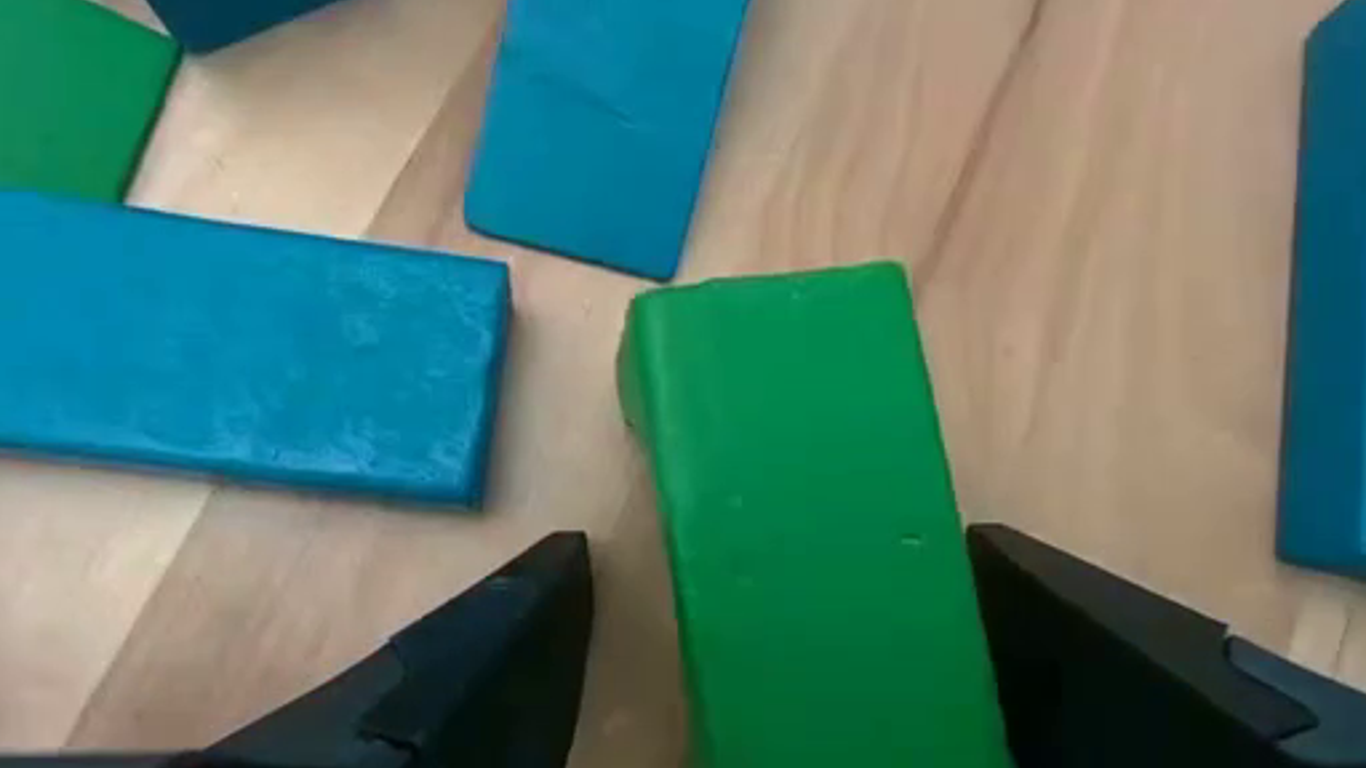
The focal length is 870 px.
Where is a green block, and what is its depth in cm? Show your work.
Position in the image: (775, 390)
Opposite edges: (677, 607), (964, 544)
Span in pixels = √((964 − 677)² + (607 − 544)²) = 294 px
Real span ≈ 2.8 cm
Distance = focal length × real span ÷ span in pixels = 870 × 2.8 ÷ 294 = 8.3 cm
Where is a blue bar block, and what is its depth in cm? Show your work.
Position in the image: (76, 332)
Opposite edges: (137, 462), (170, 216)
Span in pixels = √((170 − 137)² + (462 − 216)²) = 248 px
Real span ≈ 2.7 cm
Distance = focal length × real span ÷ span in pixels = 870 × 2.7 ÷ 248 = 9.5 cm
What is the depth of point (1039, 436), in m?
0.12
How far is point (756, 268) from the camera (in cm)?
11.6
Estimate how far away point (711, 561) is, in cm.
7.9
